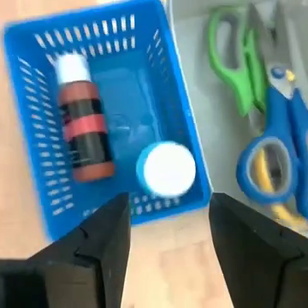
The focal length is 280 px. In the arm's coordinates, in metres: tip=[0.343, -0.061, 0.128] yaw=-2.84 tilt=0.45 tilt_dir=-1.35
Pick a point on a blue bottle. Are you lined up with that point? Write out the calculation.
Blue bottle: pixel (166, 168)
Going straight down, the gripper lands at: (160, 197)
Gap right in the picture ~ 0.004 m
Gap up in the picture ~ 0.015 m
Picture right, in the arm's axes = (cos(yaw), sin(yaw)) = (cos(-2.84), sin(-2.84)) = (-0.955, -0.297)
Picture up, in the arm's axes = (-sin(yaw), cos(yaw)) = (0.297, -0.955)
Move = gap right * picture right + gap up * picture up = 0.004 * (-0.955, -0.297) + 0.015 * (0.297, -0.955) = (0.001, -0.016) m
Target = tip + move = (0.343, -0.061) + (0.001, -0.016) = (0.344, -0.077) m
Length of the move = sqrt(0.001**2 + (-0.016)**2) = 0.016 m
Lined up (within 0.02 m)? 0.016 < 0.02, so yes
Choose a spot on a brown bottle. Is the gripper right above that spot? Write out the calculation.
Brown bottle: pixel (82, 120)
Going straight down, the gripper lands at: (160, 197)
Gap right in the picture ~ -0.052 m
Gap up in the picture ~ 0.053 m
Picture right, in the arm's axes = (cos(yaw), sin(yaw)) = (cos(-2.84), sin(-2.84)) = (-0.955, -0.297)
Picture up, in the arm's axes = (-sin(yaw), cos(yaw)) = (0.297, -0.955)
Move = gap right * picture right + gap up * picture up = -0.052 * (-0.955, -0.297) + 0.053 * (0.297, -0.955) = (0.065, -0.035) m
Target = tip + move = (0.343, -0.061) + (0.065, -0.035) = (0.408, -0.096) m
Length of the move = sqrt(0.065**2 + (-0.035)**2) = 0.074 m
Lined up (within 0.02 m)? 0.074 >= 0.02, so no
